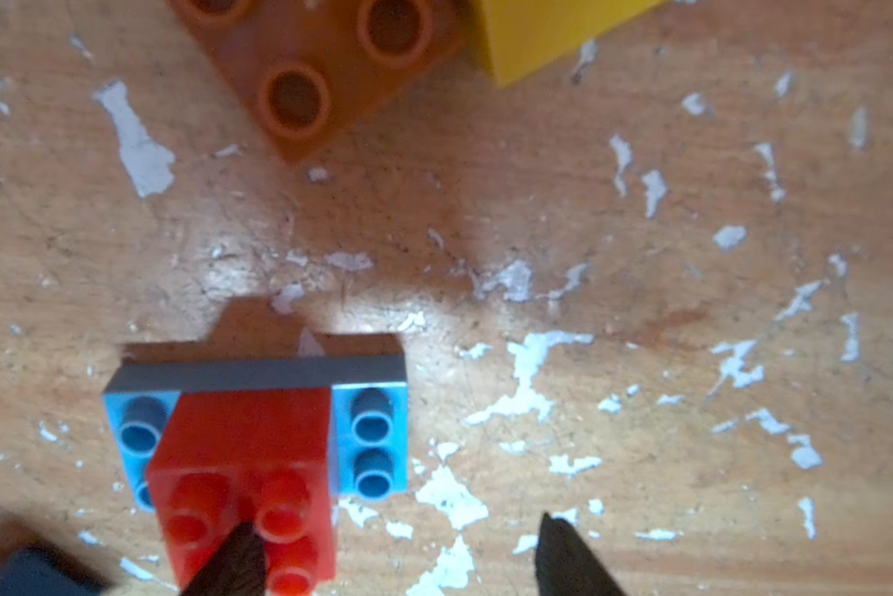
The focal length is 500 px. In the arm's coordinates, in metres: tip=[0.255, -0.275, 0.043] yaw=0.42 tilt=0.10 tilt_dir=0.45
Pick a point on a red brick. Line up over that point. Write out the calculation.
Red brick: at (247, 482)
Going straight down, the gripper lands at: (384, 468)
Error right in the image: about -0.026 m
Error up in the image: about 0.014 m, ignoring height (the point only appears below the landing spot because of the viewpoint)
Image right, in the arm's axes = (cos(yaw), sin(yaw)) = (cos(0.42), sin(0.42)) = (0.913, 0.408)
Image up, in the arm's axes = (-sin(yaw), cos(yaw)) = (-0.408, 0.913)
Move = error right * image right + error up * image up = -0.026 * (0.913, 0.408) + 0.014 * (-0.408, 0.913) = (-0.029, 0.002) m
Target = tip + move = (0.255, -0.275) + (-0.029, 0.002) = (0.226, -0.273) m
Distance to move = sqrt((-0.029)^2 + 0.002^2) = 0.029 m
Lined up already (within 0.02 m)? 0.029 >= 0.02, so no
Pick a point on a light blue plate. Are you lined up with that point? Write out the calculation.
Light blue plate: at (371, 446)
Going straight down, the gripper lands at: (384, 468)
Error right in the image: about -0.003 m
Error up in the image: about 0.007 m
Image right, in the arm's axes = (cos(yaw), sin(yaw)) = (cos(0.42), sin(0.42)) = (0.913, 0.408)
Image up, in the arm's axes = (-sin(yaw), cos(yaw)) = (-0.408, 0.913)
Move = error right * image right + error up * image up = -0.003 * (0.913, 0.408) + 0.007 * (-0.408, 0.913) = (-0.006, 0.005) m
Target = tip + move = (0.255, -0.275) + (-0.006, 0.005) = (0.249, -0.270) m
Distance to move = sqrt((-0.006)^2 + 0.005^2) = 0.008 m
Lined up (within 0.02 m)? 0.008 < 0.02, so yes
